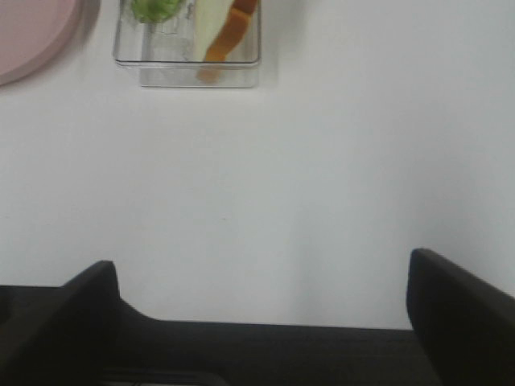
State the distance between the gripper fingertips and the pink plate near (x=36, y=27). No need to be exact. Use a full sentence. The separation between the fingertips and the pink plate near (x=36, y=27) measures 41 centimetres.
